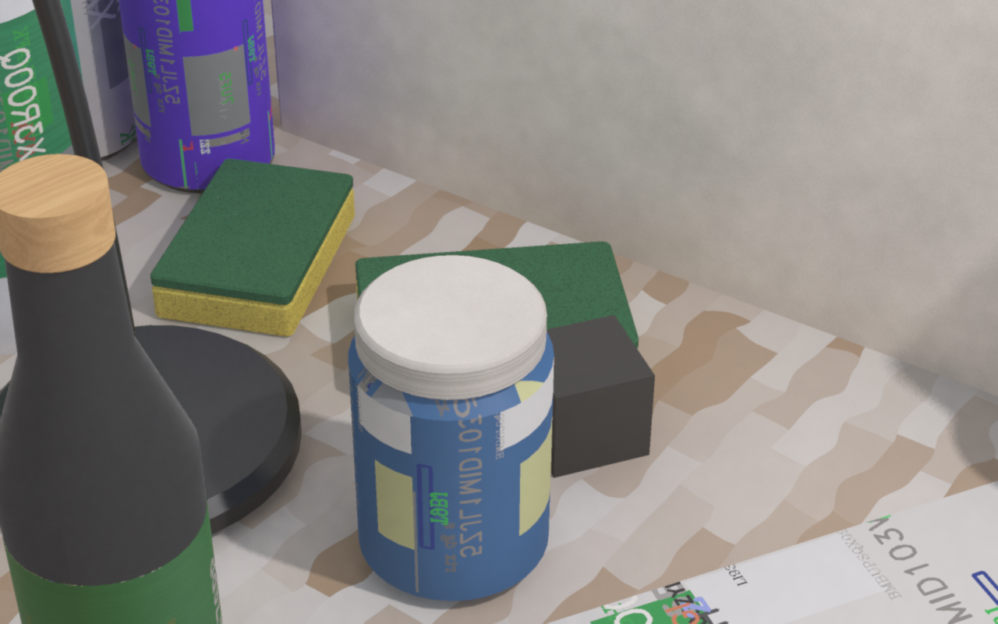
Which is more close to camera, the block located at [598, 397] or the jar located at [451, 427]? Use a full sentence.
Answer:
Of the block located at [598, 397] and the jar located at [451, 427], the one in front from the camera's view is the jar.
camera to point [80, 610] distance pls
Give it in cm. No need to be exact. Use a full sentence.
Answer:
Relative to the camera, point [80, 610] sits at a depth of 53 cm.
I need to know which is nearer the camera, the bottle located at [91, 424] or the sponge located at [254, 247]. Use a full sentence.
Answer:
In the comparison between the bottle located at [91, 424] and the sponge located at [254, 247], the closer to the camera is the bottle.
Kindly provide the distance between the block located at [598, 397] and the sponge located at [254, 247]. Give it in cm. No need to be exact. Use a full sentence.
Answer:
Going straight from the block located at [598, 397] to the sponge located at [254, 247] covers 19 cm.
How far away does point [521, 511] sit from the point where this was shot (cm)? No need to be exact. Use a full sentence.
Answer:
Along the camera's viewing axis, point [521, 511] is 65 cm out.
